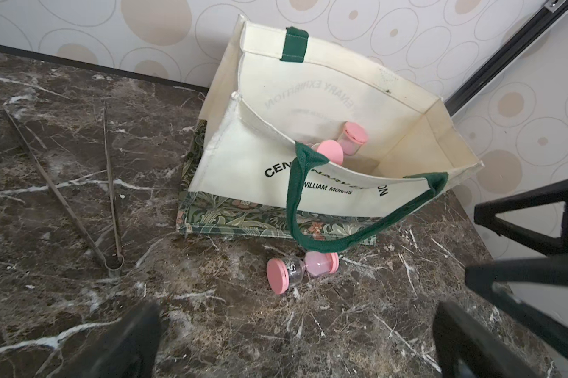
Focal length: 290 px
Horizontal alignment with the jar seen at (286, 268) requires moving which way, left or right?

left

Is the jar seen at (286, 268) beyond where the jaws end up after a 10 in advance along their pointing direction? Write 1 for yes and 0 for no.

0

Distance from the end of the fingers to the canvas bag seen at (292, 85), please. [inches] Digits only.

13.1

